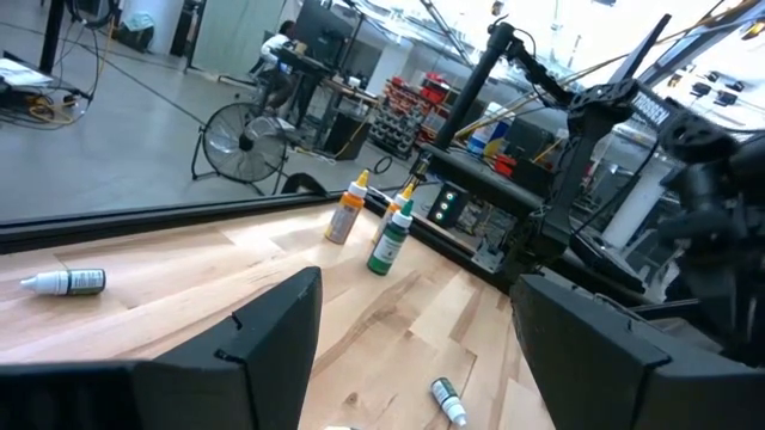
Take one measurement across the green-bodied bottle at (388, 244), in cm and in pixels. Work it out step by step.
Actual size ≈ 12.4 cm
Endpoints: (374, 272), (413, 201)
Size in the image = √((413 - 374)² + (272 - 201)²) = 81 px
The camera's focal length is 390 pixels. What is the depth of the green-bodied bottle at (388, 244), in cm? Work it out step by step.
Depth = focal length × actual size / size in the image = 390 × 12.4 / 81 = 59.7 cm
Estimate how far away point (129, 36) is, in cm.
429.6
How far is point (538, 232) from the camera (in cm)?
70.7
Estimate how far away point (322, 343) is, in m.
0.384
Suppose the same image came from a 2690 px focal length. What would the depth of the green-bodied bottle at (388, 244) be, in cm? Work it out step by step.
Depth = focal length × actual size / size in the image = 2690 × 12.4 / 81 = 411.8 cm
